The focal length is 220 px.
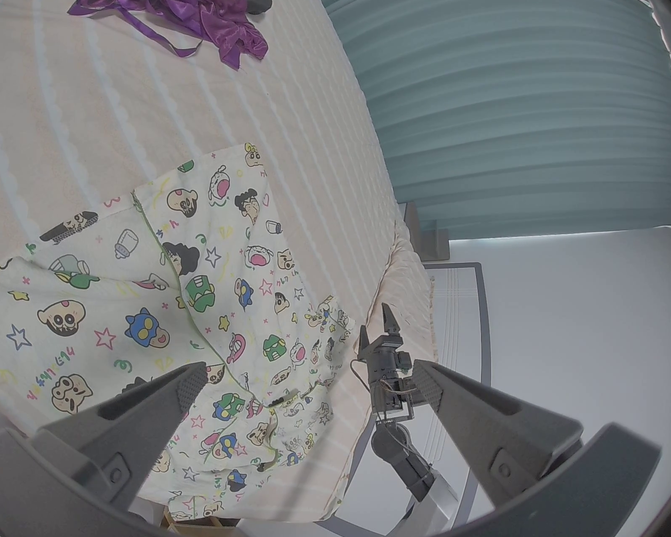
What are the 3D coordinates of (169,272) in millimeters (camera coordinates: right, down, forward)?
(-201, 7, 219)

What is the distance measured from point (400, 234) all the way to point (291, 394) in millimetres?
935

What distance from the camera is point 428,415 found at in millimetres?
731

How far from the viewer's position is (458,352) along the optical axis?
896mm

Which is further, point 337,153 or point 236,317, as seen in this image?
point 337,153

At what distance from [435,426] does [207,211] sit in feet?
3.189

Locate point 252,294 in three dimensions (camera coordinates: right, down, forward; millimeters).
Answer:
(-135, 44, 340)

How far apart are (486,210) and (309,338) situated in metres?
1.562

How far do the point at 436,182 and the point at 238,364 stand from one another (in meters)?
1.554

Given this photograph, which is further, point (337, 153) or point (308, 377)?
point (337, 153)

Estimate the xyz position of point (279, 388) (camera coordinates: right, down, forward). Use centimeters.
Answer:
(-10.1, 22.7, 37.3)

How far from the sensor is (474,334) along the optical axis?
93.5 cm

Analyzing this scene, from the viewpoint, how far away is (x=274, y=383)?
36.4 cm

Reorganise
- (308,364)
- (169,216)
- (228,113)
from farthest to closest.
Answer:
(308,364) → (228,113) → (169,216)

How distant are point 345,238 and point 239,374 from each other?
453 mm

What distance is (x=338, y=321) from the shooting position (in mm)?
578

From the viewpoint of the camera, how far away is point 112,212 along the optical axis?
15.8 cm

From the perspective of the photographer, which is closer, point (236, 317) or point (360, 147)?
point (236, 317)

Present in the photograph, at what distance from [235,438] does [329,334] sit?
29.9 centimetres

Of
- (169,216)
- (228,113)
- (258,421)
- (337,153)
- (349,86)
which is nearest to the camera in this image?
(169,216)

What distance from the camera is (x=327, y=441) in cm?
53.2

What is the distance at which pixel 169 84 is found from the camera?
0.193 m

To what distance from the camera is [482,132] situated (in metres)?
1.033
